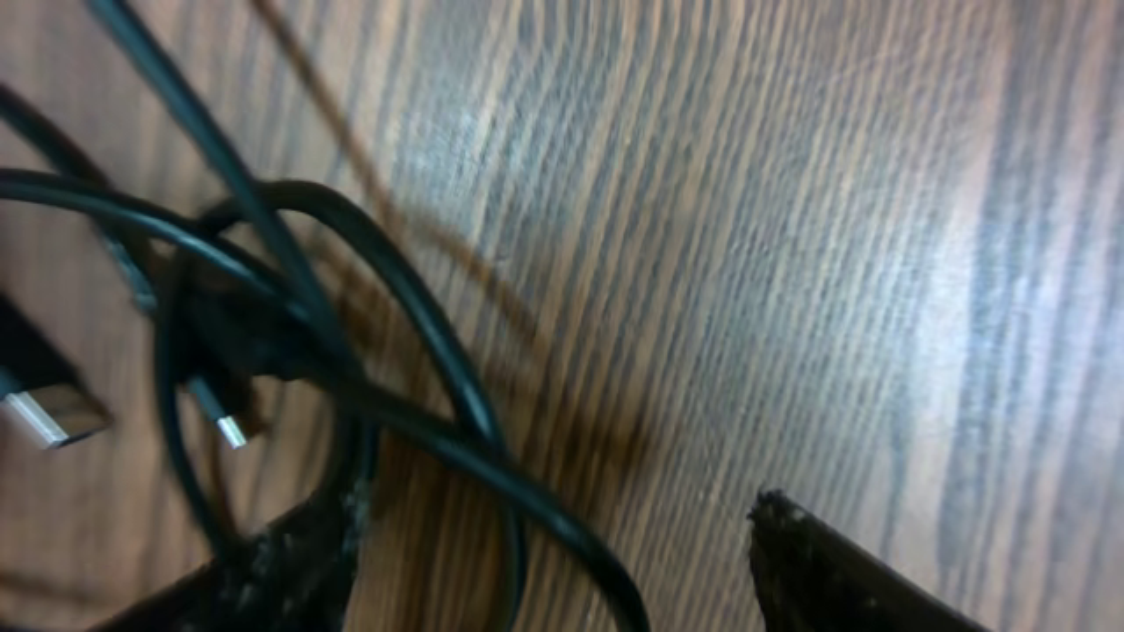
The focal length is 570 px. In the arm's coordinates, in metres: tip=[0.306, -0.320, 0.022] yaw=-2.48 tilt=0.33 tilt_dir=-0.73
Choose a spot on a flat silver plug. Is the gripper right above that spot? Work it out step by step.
Flat silver plug: at (43, 413)
Where the gripper would land: (567, 456)
Error right in the image ≈ -0.107 m
Error up in the image ≈ 0.011 m
Image right, in the arm's axes = (cos(yaw), sin(yaw)) = (cos(-2.48), sin(-2.48)) = (-0.789, -0.614)
Image up, in the arm's axes = (-sin(yaw), cos(yaw)) = (0.614, -0.789)
Move = error right * image right + error up * image up = -0.107 * (-0.789, -0.614) + 0.011 * (0.614, -0.789) = (0.091, 0.057) m
Target = tip + move = (0.306, -0.320) + (0.091, 0.057) = (0.397, -0.263) m
Distance to move = sqrt(0.091^2 + 0.057^2) = 0.107 m
Lined up (within 0.02 m)? 0.107 >= 0.02, so no
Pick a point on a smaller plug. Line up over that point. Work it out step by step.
Smaller plug: at (223, 427)
Where the gripper would land: (567, 456)
Error right in the image ≈ -0.072 m
Error up in the image ≈ 0.007 m
Image right, in the arm's axes = (cos(yaw), sin(yaw)) = (cos(-2.48), sin(-2.48)) = (-0.789, -0.614)
Image up, in the arm's axes = (-sin(yaw), cos(yaw)) = (0.614, -0.789)
Move = error right * image right + error up * image up = -0.072 * (-0.789, -0.614) + 0.007 * (0.614, -0.789) = (0.061, 0.039) m
Target = tip + move = (0.306, -0.320) + (0.061, 0.039) = (0.367, -0.281) m
Distance to move = sqrt(0.061^2 + 0.039^2) = 0.072 m
Lined up before moving (within 0.02 m)? 0.072 >= 0.02, so no
